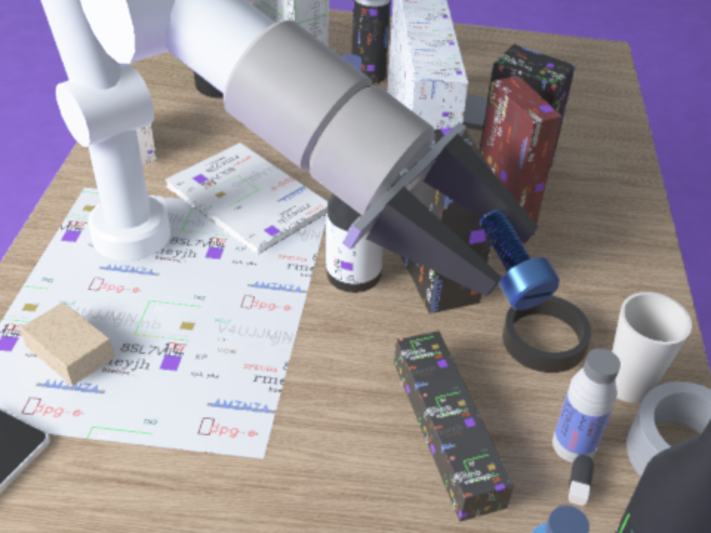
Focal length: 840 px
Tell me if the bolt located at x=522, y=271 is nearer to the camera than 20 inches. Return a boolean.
true
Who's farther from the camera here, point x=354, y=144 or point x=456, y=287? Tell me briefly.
When point x=354, y=144 and point x=456, y=287 are compared by camera distance, the farther is point x=456, y=287.
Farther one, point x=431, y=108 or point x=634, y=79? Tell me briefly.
Seen from the camera, of point x=431, y=108 and point x=634, y=79 the further one is point x=634, y=79.
